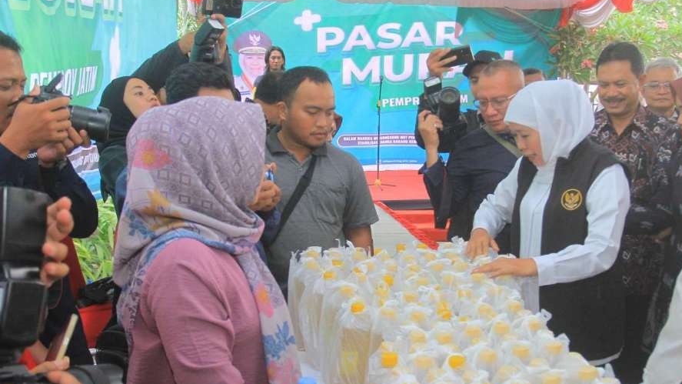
Along its longest axis, how long is the dslr camera @ <80, 112> (m)? Answer: 0.19
Say which is nearer to the lens: the plastic bag of cooking oil @ <348, 357> or the photographer holding camera @ <471, 152>. Answer: plastic bag of cooking oil
Give me the depth of the dslr camera @ <80, 112>. Report lengths in m. Answer: 2.20
